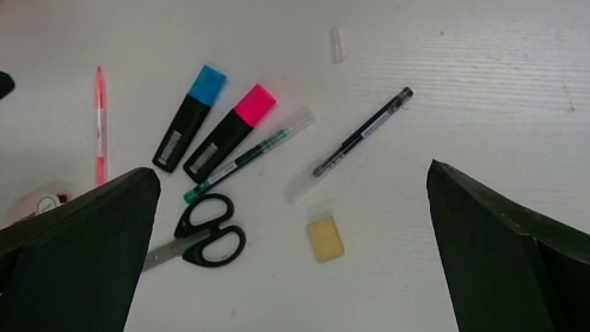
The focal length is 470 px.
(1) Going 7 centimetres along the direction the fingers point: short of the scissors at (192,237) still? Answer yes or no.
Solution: Yes
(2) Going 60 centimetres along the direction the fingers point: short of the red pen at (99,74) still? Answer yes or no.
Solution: No
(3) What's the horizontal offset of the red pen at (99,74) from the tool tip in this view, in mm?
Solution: Left 205 millimetres
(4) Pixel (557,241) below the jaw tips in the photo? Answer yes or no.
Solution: Yes
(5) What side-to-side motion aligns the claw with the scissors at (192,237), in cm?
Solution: Left 10 centimetres
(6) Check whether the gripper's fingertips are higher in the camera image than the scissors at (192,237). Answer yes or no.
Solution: Yes
